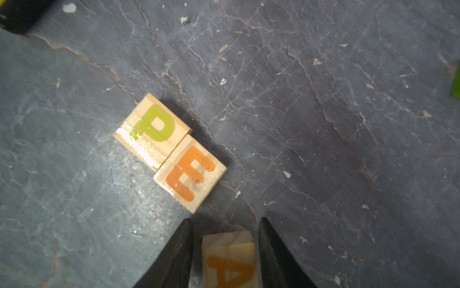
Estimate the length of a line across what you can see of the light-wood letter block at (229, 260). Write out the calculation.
Actual span ≈ 2.9 cm
Edge pixels: (202, 263), (255, 258)
Span in pixels = sqrt((255 - 202)^2 + (263 - 258)^2) = 53 px
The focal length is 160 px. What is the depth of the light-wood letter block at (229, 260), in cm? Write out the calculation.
Depth = focal length * actual span / span in pixels = 160 * 2.9 / 53 = 8.8 cm
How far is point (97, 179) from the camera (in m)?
0.098
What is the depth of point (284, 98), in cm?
11.0
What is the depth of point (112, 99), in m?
0.102
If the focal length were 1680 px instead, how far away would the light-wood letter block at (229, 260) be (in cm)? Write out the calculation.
Depth = focal length * actual span / span in pixels = 1680 * 2.9 / 53 = 91.9 cm
